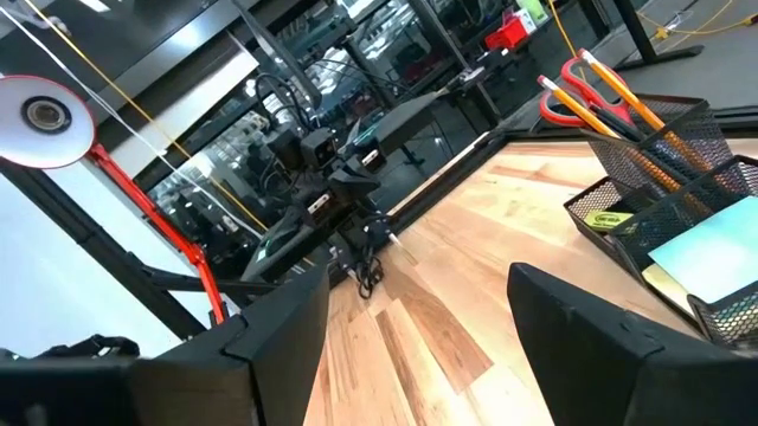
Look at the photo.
fingers to the blue notepad at pixel column 708, row 258 how far
Measure in centimeters. Reply in plain English. The fingertips are 25.2cm from the blue notepad at pixel column 708, row 258.
